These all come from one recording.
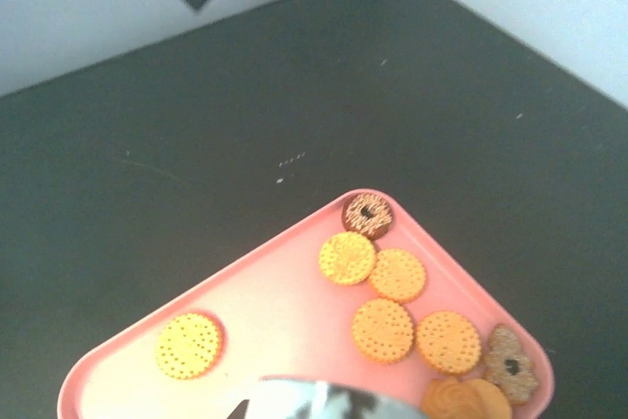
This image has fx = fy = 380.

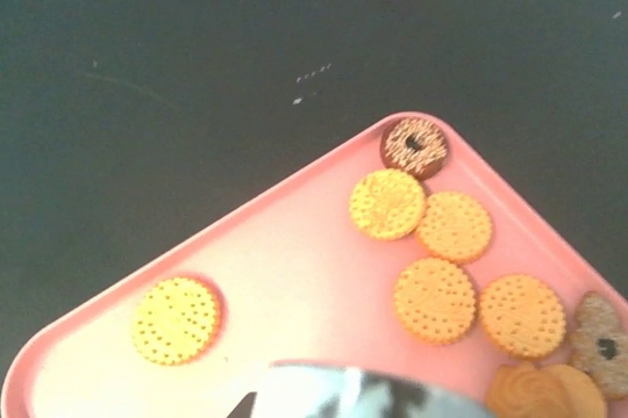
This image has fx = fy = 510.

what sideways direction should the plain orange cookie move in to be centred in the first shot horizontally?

right

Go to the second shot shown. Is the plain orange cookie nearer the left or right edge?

left

